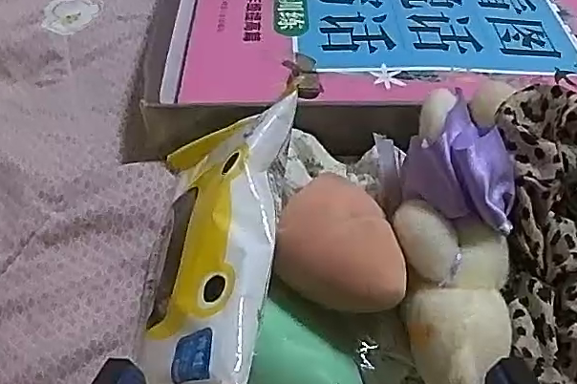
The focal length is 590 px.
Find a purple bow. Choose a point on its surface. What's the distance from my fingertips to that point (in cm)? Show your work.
Where the fingertips would meet: at (318, 367), depth ≈ 13.1 cm
Purple bow: at (460, 172), depth ≈ 17.1 cm
Forward = object depth - fingertip depth = 17.1 - 13.1 = 4.0 cm
Right of the fingertips ≈ 4.2 cm
Down from the fingertips ≈ -4.7 cm
Total distance = √(forward² + right² + down²) = √(4.0² + 4.2² + (-4.7)²) = 7.5 cm
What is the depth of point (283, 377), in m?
0.178
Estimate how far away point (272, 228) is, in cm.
17.9
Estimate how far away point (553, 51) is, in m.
0.316
